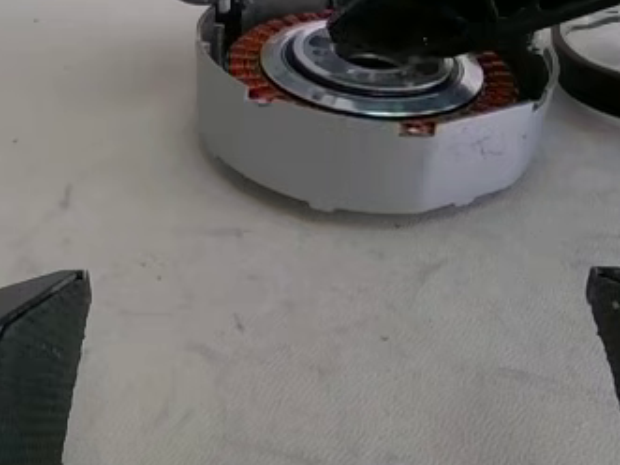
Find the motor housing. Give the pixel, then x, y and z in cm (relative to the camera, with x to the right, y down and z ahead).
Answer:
[371, 126], at (1.4, -2.4, 16.8)

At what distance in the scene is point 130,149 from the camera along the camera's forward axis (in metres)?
0.20

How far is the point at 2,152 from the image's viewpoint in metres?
0.19

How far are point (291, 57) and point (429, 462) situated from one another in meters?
0.11

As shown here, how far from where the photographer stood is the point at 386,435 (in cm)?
13.2

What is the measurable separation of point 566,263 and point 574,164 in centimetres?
4.6

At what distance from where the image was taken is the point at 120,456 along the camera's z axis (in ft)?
0.41

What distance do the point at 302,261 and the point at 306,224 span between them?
1.4 cm

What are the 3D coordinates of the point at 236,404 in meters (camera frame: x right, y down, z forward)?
(-0.014, 0.031, 0.135)

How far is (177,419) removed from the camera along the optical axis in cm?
13.1

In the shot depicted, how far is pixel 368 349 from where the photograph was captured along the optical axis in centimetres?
14.9

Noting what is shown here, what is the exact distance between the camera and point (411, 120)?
6.93 inches

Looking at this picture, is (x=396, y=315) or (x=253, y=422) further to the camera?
(x=396, y=315)

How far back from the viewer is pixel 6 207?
0.576 ft

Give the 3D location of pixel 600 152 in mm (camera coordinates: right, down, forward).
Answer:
(82, -23, 216)

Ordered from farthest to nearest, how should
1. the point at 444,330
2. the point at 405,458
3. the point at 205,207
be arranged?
the point at 205,207 > the point at 444,330 > the point at 405,458

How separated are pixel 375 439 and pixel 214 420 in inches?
1.13
